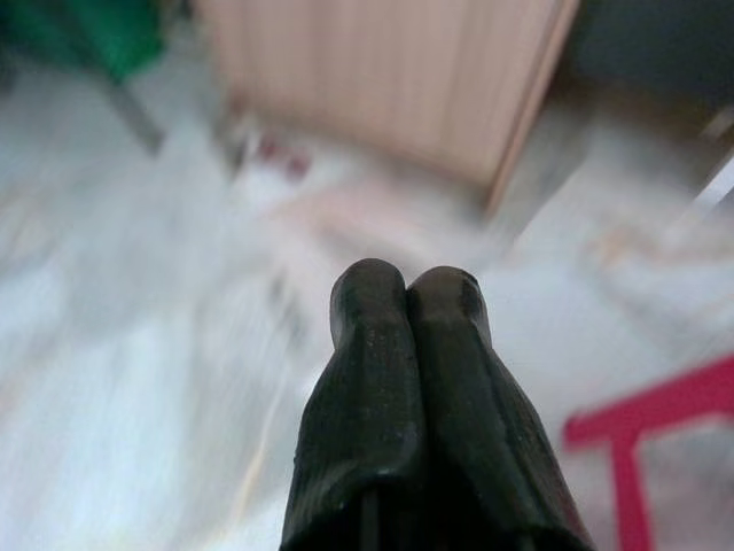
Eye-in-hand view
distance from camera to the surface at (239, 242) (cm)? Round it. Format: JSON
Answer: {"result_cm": 78}
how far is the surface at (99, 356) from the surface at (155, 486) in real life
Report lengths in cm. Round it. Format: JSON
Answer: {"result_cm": 21}
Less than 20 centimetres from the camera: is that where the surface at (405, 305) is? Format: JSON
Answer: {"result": true}
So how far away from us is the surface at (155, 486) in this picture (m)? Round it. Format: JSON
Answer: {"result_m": 0.56}
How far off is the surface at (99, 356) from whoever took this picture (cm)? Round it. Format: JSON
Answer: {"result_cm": 66}
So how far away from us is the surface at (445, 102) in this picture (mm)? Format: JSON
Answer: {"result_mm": 693}
